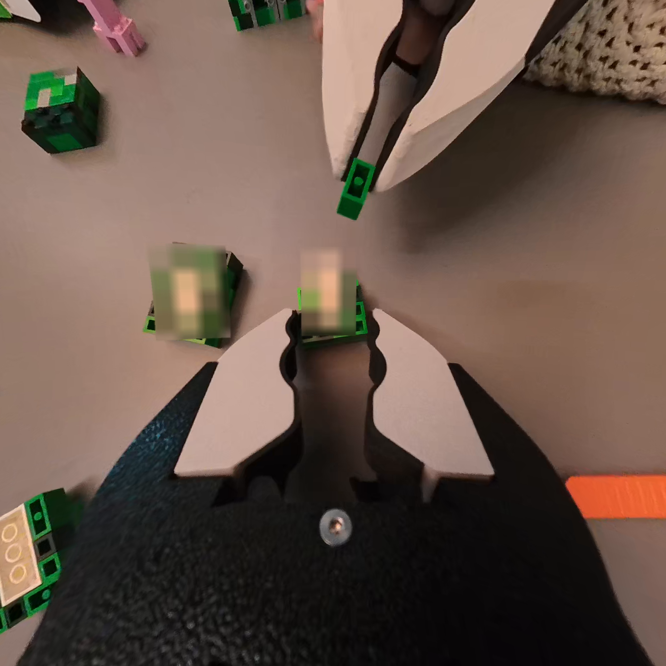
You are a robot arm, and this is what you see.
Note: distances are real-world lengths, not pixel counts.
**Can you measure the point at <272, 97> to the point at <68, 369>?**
20.9 cm

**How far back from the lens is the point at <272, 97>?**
Depth: 19.0 cm.

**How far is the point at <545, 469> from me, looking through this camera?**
6.3 cm, roughly.

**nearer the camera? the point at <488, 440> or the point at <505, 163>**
The nearer one is the point at <488, 440>.

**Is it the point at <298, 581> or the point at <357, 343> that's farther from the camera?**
The point at <357, 343> is further away.

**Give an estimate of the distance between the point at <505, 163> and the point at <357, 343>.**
Roughly 14.1 cm in a straight line.

